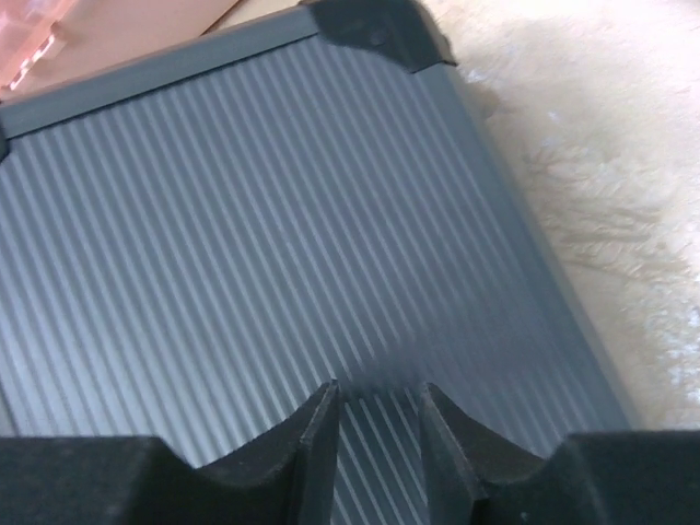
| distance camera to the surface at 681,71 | 20.9 cm. |
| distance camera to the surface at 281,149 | 18.2 cm. |
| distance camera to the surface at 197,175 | 17.9 cm. |
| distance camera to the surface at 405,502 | 15.9 cm. |
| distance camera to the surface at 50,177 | 17.7 cm. |
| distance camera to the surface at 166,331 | 17.0 cm. |
